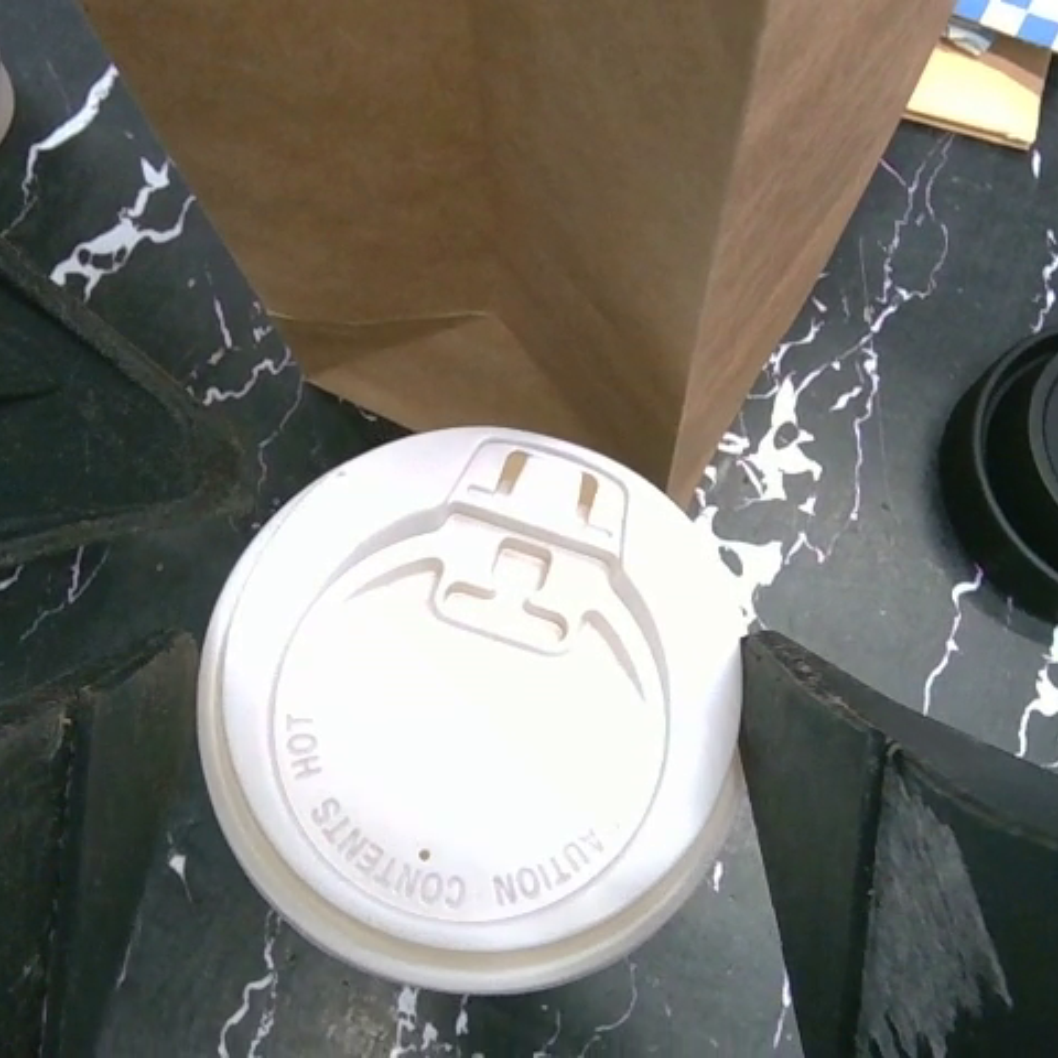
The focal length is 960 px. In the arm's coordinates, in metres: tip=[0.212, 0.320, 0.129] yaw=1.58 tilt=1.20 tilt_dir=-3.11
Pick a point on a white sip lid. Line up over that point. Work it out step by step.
White sip lid: pixel (470, 651)
Spot straight below the gripper: (458, 651)
Gap right in the picture: about 0.002 m
Gap up in the picture: about -0.002 m
Picture right, in the arm's axes = (cos(yaw), sin(yaw)) = (cos(1.58), sin(1.58)) = (-0.009, 1.000)
Picture up, in the arm's axes = (-sin(yaw), cos(yaw)) = (-1.000, -0.009)
Move = gap right * picture right + gap up * picture up = 0.002 * (-0.009, 1.000) + (-0.002) * (-1.000, -0.009) = (0.002, 0.002) m
Target = tip + move = (0.212, 0.320) + (0.002, 0.002) = (0.214, 0.322) m
Length of the move = sqrt(0.002^2 + 0.002^2) = 0.003 m
Lined up before moving (within 0.02 m)? 0.003 < 0.02, so yes
